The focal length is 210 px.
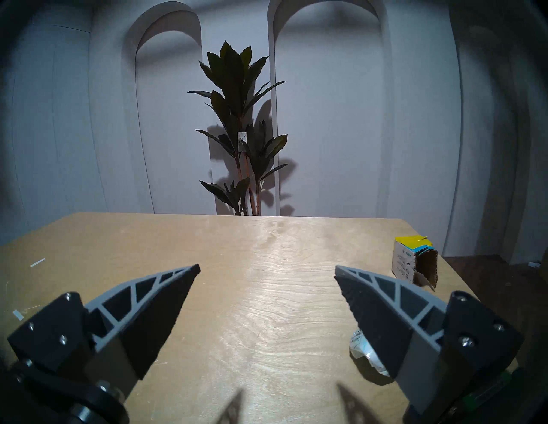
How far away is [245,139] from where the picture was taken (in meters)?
1.332

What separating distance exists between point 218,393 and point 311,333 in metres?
0.112

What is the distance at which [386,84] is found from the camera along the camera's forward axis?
1.302 meters

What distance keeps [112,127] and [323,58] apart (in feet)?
6.001

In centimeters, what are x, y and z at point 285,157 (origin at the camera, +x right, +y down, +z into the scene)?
(13.3, -42.2, 165.2)

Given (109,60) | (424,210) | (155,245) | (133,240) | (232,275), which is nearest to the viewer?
(232,275)

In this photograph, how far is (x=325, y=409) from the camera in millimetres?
140

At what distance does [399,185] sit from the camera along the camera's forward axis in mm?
1354

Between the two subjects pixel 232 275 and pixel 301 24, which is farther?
pixel 301 24

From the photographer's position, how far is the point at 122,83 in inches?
60.36

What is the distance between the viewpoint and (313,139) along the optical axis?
5.128ft

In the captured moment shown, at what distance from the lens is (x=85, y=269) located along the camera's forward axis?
0.355 metres

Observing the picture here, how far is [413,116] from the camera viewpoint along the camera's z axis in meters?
1.208

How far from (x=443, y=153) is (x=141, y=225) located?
1.723 meters

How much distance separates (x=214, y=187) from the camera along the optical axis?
1373 mm

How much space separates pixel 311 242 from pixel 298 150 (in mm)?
1313

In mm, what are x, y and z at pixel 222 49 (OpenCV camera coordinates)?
(-241, -854, 997)

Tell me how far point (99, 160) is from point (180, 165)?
812 millimetres

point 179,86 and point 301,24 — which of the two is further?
point 179,86

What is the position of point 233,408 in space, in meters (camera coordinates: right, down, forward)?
(-0.029, 0.164, 0.146)

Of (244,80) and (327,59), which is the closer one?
(244,80)

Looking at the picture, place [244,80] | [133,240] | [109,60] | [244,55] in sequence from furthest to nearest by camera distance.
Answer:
[109,60] → [244,80] → [244,55] → [133,240]

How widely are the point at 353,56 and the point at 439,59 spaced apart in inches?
23.02
